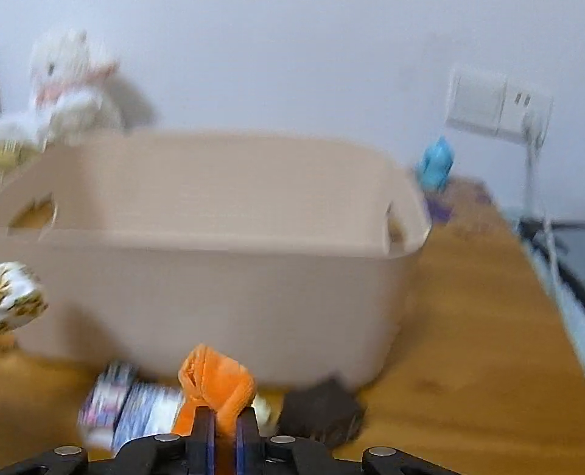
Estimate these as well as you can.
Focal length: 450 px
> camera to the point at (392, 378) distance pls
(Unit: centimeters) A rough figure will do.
About 31 cm.
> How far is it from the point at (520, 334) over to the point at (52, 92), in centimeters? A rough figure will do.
About 67 cm.
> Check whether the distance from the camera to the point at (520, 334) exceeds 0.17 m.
Yes.
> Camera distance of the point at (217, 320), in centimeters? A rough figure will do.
About 25 cm.
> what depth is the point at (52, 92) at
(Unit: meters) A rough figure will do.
About 0.59 m.
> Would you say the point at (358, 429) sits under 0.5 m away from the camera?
Yes.
